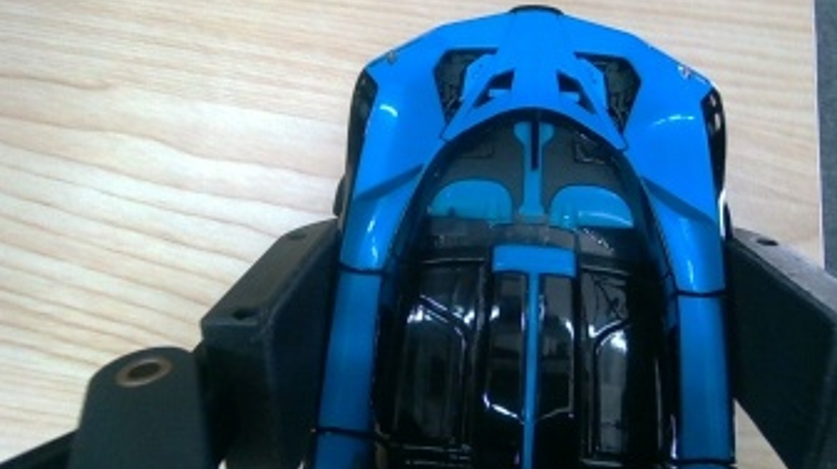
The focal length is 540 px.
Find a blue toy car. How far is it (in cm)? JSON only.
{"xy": [525, 400], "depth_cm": 7.0}
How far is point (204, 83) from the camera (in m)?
0.176
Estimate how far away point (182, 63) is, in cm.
17.9
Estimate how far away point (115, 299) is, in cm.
14.9
